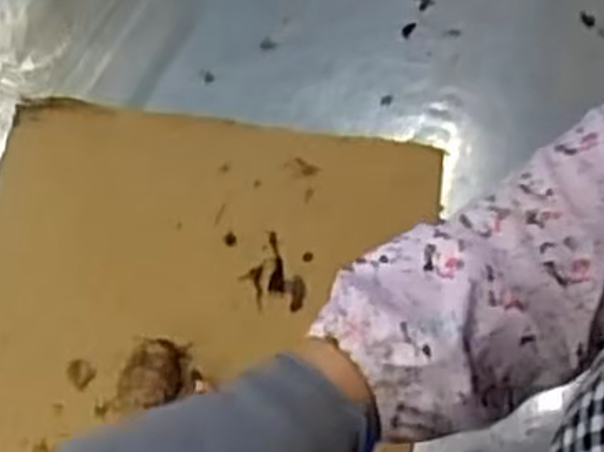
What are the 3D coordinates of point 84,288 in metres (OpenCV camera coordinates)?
(-0.126, 0.036, 0.645)

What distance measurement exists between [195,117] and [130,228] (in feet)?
0.274

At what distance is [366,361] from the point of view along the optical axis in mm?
385

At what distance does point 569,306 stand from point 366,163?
0.274m

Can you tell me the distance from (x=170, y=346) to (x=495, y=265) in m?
0.237

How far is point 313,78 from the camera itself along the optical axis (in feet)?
2.306

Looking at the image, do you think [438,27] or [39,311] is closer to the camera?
[39,311]

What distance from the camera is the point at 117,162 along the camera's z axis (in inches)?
26.87

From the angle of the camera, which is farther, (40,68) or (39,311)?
(40,68)

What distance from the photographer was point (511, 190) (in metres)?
0.432

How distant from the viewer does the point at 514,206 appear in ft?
1.392

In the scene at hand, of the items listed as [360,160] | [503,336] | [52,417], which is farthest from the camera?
[360,160]

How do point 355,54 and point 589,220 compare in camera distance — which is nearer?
point 589,220

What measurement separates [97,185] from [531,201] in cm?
33.3

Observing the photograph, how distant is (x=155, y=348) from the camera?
594 mm

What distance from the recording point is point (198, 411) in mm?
377

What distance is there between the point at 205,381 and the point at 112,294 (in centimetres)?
8.9

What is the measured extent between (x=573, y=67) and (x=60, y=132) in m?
0.326

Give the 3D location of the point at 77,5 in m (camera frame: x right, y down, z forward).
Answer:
(-0.149, -0.147, 0.735)

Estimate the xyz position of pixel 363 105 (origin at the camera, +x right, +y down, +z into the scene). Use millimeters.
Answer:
(39, -77, 694)

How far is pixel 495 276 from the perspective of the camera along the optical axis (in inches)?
16.07

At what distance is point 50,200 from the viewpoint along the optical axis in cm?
67.4

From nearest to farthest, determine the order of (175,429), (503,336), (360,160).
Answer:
(175,429) < (503,336) < (360,160)
